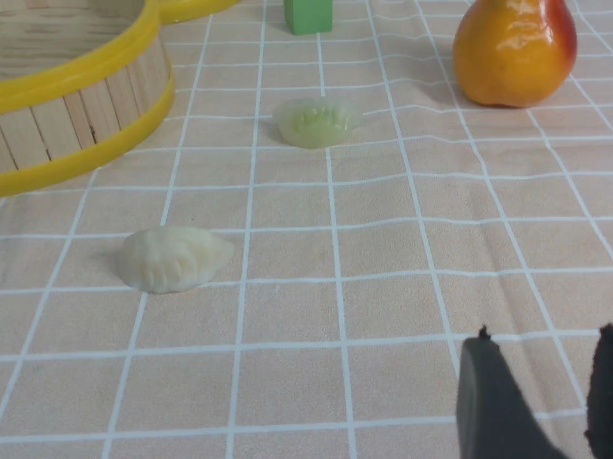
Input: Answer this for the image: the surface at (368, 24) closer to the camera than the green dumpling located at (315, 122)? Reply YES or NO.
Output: NO
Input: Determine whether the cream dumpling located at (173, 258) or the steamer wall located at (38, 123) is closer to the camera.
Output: the cream dumpling
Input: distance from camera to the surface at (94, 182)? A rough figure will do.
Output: 357 millimetres
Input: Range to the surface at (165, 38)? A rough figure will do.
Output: 502 millimetres
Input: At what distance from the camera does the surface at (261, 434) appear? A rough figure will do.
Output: 232 millimetres
